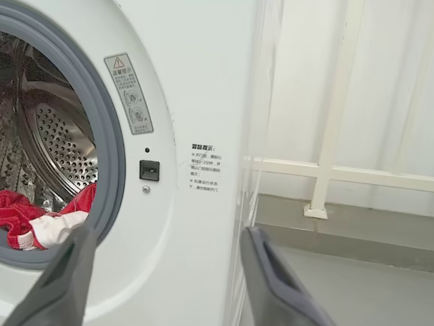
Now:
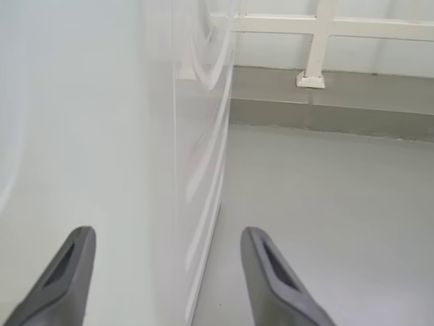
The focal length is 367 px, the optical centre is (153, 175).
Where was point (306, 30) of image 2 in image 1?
[311, 174]
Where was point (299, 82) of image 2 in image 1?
[306, 212]
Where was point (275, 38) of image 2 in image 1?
[286, 175]
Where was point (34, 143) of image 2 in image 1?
[165, 261]
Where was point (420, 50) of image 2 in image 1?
[406, 194]
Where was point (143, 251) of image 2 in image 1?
out of view
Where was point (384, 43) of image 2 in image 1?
[376, 186]
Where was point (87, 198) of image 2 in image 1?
[186, 294]
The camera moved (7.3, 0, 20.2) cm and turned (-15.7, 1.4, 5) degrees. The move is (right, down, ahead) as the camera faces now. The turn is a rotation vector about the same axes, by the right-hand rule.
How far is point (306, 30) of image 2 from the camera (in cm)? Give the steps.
In image 1: (311, 174)
Lens distortion: small
With the camera's turn undone = (311, 174) rotated by (15.7, -1.4, -5) degrees = (302, 57)
Parallax in y = 57 - 30 = 27 px
Pixels from centre = 57 - 175 = -118 px
Depth = (focal length * move down - pixels from centre * move ahead) / parallax = (367 * 0 - (-118) * 20.2) / 27 = (0 - (-2383.6)) / 27 = 2383.6 / 27 = 88.3 cm
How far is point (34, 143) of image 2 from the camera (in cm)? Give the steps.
In image 1: (165, 261)
Lens distortion: small
With the camera's turn undone = (165, 261) rotated by (15.7, -1.4, -5) degrees = (159, 158)
Parallax in x = 159 - 34 = 125 px
Pixels from centre = 159 - 153 = 6 px
Depth = (focal length * move right - pixels from centre * move ahead) / parallax = (367 * 7.3 - 6 * 20.2) / 125 = (2679.1 - 121.2) / 125 = 2557.9 / 125 = 20.5 cm
